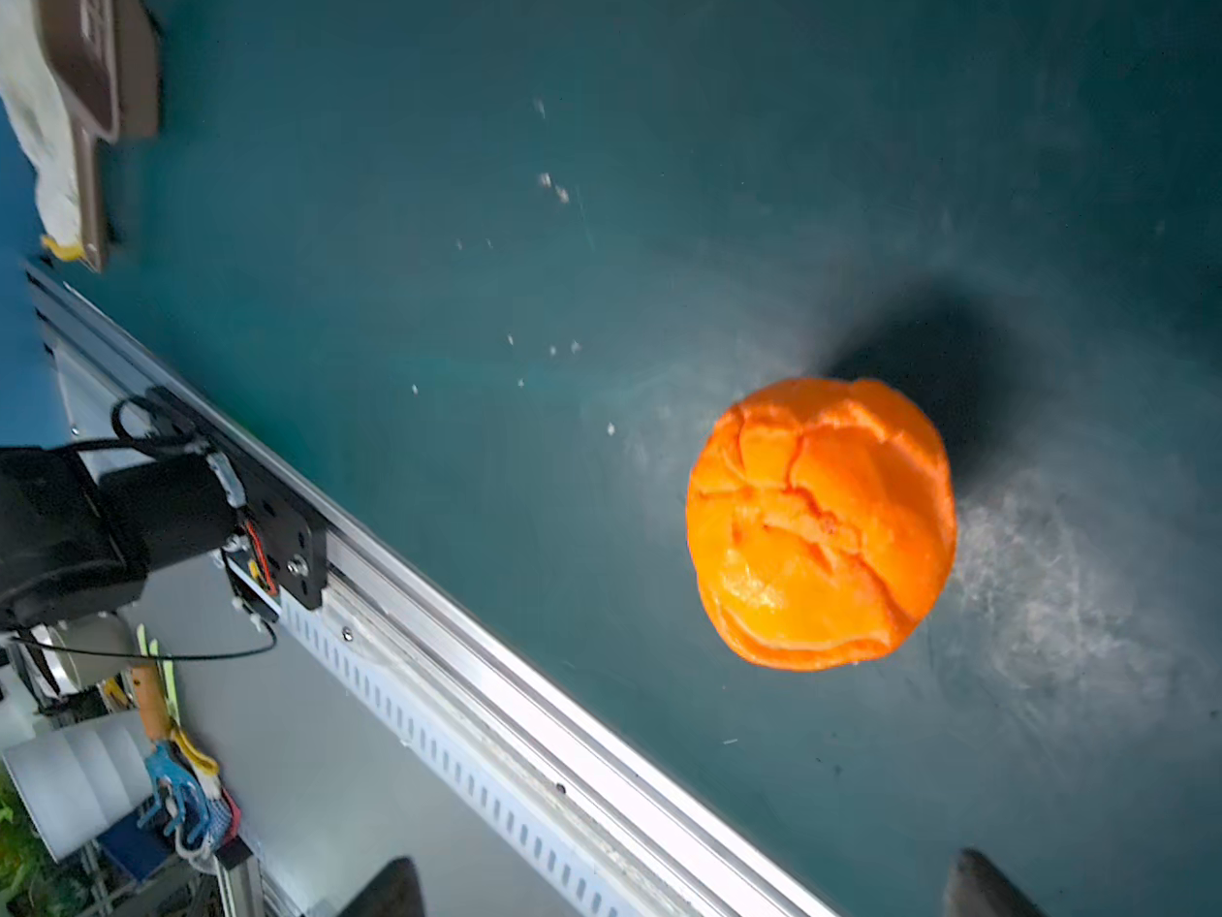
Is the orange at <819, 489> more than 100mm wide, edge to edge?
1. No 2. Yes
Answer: 1. No
